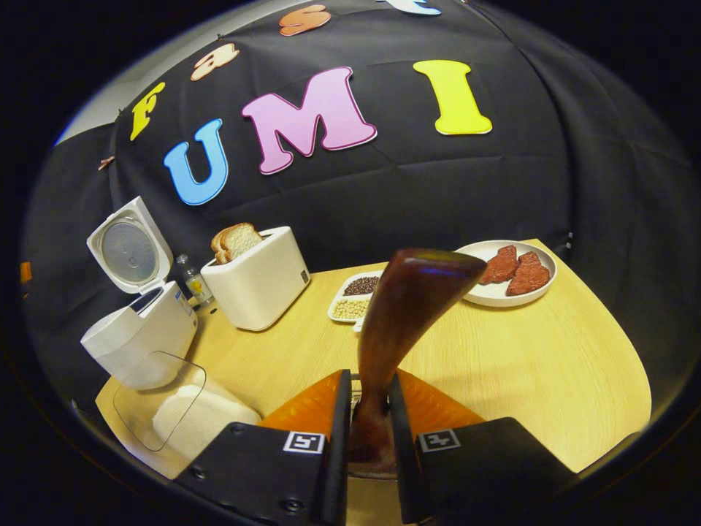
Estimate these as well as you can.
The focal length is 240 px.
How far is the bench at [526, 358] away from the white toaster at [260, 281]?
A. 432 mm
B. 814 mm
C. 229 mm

A.

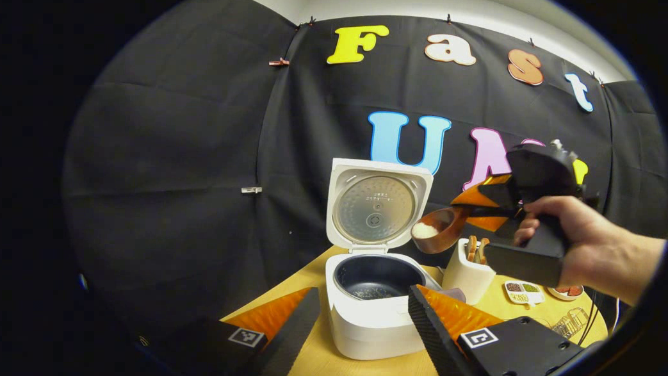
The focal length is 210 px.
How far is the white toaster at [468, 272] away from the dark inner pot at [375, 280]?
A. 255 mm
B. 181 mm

A.

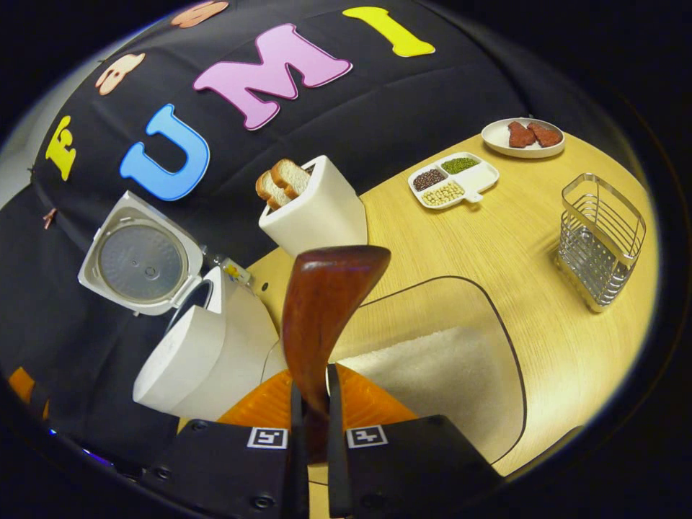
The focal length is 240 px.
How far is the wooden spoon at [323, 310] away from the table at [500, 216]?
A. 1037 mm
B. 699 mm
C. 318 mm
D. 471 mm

C.

